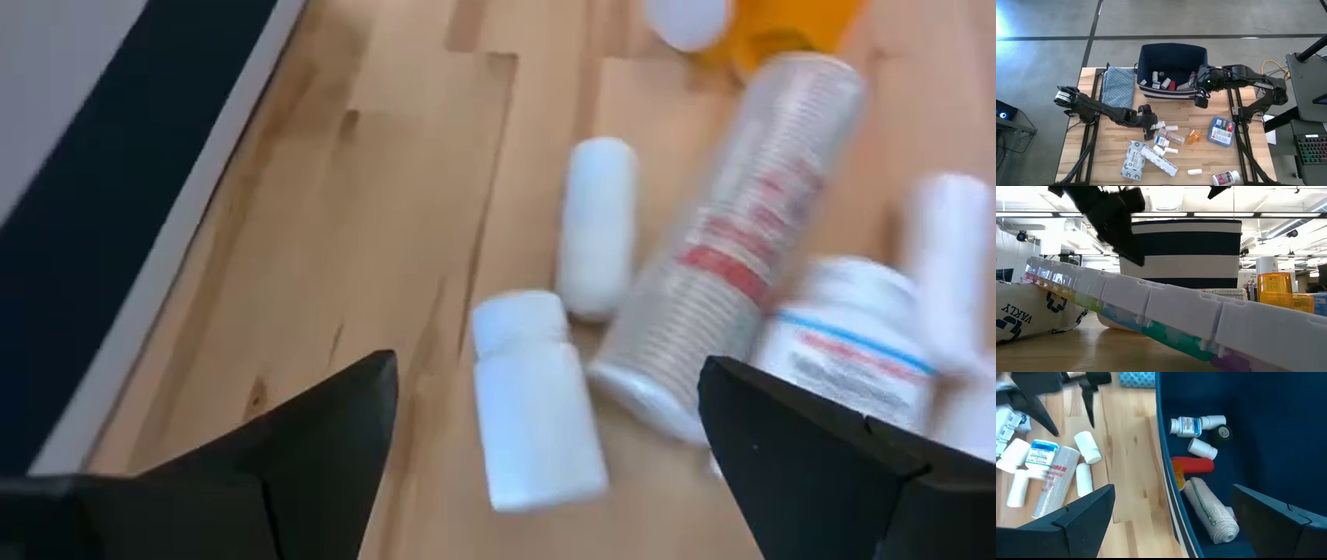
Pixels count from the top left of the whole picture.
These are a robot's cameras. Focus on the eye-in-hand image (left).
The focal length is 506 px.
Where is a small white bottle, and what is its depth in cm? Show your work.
Pixel: (534, 400)
Edge pixels: (517, 290), (551, 505)
Size in pixels = sqrt((551 - 517)**2 + (505 - 290)**2) = 218 px
True size ~ 8.0 cm
Depth = focal length * true size / size in pixels = 506 * 8.0 / 218 = 18.6 cm
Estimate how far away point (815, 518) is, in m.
0.071
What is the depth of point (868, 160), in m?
0.243
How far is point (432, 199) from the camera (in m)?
0.257
